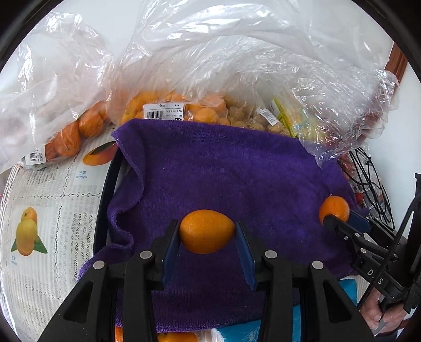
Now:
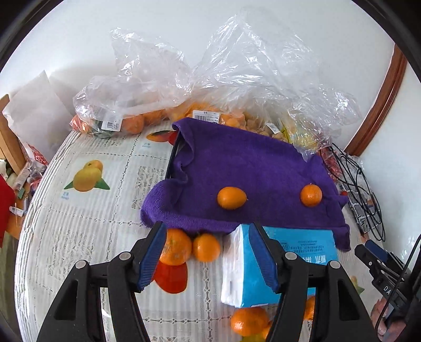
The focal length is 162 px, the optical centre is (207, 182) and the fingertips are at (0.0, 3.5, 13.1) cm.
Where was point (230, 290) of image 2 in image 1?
out of view
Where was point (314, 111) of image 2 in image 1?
[336, 94]
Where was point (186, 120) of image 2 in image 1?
[132, 123]
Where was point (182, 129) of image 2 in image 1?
[122, 143]
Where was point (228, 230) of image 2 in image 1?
[210, 327]
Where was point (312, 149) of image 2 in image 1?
[333, 150]
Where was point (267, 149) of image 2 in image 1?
[261, 149]
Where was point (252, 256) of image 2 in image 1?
out of view
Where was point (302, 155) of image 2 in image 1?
[316, 159]
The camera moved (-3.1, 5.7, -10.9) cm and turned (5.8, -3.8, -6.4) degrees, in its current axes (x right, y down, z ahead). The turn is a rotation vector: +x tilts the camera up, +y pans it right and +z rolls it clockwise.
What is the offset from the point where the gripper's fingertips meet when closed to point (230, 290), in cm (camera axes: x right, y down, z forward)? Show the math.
Same point in image 1: out of view, so can't triangulate
Estimated depth ≈ 14.0 cm
Right of the camera ≈ 2.4 cm
Down from the camera ≈ 11.1 cm
From the fingertips = (right, down, depth) - fingertips = (2.4, 11.1, 14.0) - (0.0, 3.5, 13.1) = (2.4, 7.6, 0.9) cm
Would closing now pinch that exact spot? no
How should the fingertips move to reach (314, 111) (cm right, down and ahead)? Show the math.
Same point in image 1: (336, 94)
Lens distortion: too large to triangulate
Estimated depth ≈ 22.0 cm
Right of the camera ≈ 18.8 cm
Down from the camera ≈ -12.6 cm
From the fingertips = (right, down, depth) - fingertips = (18.8, -12.6, 22.0) - (0.0, 3.5, 13.1) = (18.8, -16.1, 8.9) cm
Would closing now pinch that exact spot? no
